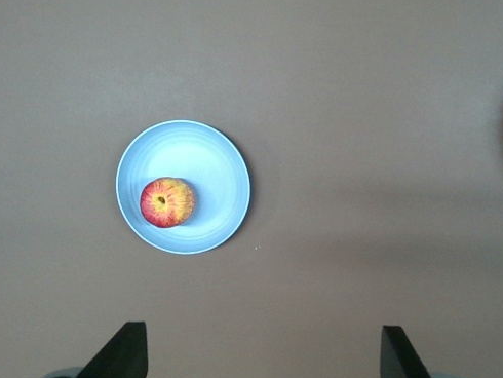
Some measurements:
Query: Could you tell me the width of the plate?
Result: 19.8 centimetres.
Query: Width of the apple please.
Result: 7.4 centimetres.
Query: How far back from the lens is the plate?
Result: 59.8 centimetres.
